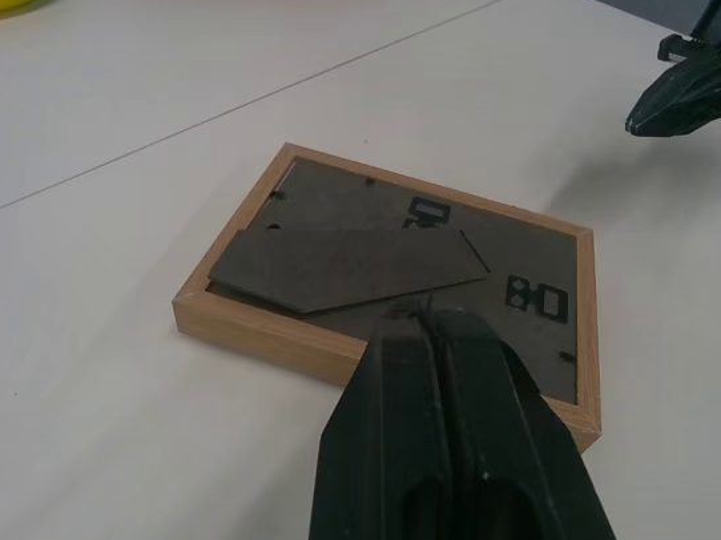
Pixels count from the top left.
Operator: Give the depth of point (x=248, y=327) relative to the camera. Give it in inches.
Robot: 7.4 in.
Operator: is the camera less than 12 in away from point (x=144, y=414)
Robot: Yep.
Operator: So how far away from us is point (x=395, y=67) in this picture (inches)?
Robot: 15.3 in.
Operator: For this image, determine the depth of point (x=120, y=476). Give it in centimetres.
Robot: 17.5 cm.
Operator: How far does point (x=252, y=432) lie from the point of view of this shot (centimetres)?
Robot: 18.6 cm.
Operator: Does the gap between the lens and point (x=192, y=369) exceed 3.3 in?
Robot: Yep.
